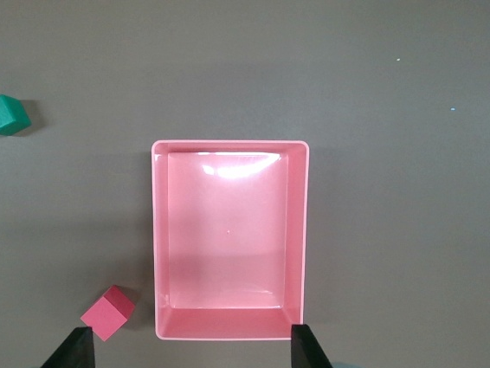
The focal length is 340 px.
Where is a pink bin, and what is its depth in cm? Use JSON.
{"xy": [231, 196], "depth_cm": 61.2}
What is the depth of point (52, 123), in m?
0.598
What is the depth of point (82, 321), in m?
0.644
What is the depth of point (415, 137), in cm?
59.5
